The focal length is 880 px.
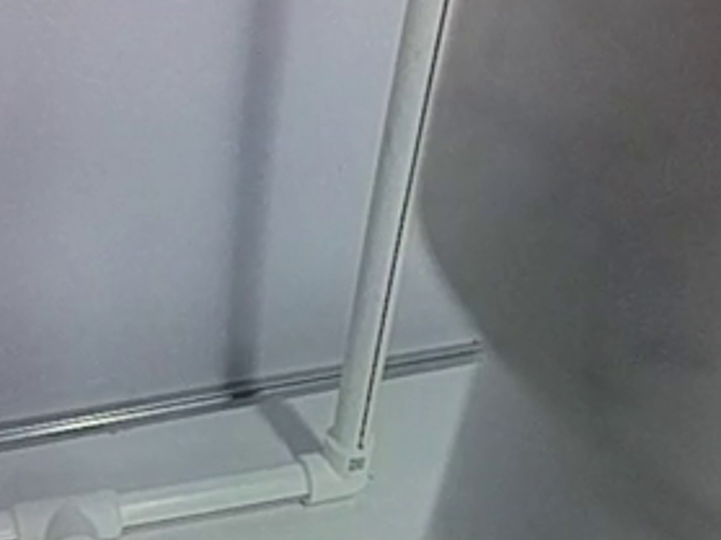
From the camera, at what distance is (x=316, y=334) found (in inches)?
27.58

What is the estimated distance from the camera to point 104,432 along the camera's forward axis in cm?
61.5

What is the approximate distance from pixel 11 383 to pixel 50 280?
0.287ft

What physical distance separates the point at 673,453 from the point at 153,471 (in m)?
0.583

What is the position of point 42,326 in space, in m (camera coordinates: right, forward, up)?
(-0.222, 0.588, -0.036)

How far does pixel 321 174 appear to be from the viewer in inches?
24.90

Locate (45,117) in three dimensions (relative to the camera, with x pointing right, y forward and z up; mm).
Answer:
(-196, 521, 97)

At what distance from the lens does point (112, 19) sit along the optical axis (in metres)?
0.512

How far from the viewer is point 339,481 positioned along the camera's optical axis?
0.593 m

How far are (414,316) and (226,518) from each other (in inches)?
10.16

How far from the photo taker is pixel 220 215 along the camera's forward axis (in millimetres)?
613

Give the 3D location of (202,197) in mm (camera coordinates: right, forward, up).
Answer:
(-108, 597, 50)

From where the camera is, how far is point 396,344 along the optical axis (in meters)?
0.748

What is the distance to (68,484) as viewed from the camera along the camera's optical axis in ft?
1.851

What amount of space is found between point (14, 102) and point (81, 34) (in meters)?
0.057

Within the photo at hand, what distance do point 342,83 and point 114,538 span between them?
340mm

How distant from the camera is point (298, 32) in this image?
572mm

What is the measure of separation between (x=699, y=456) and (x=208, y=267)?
0.598 metres
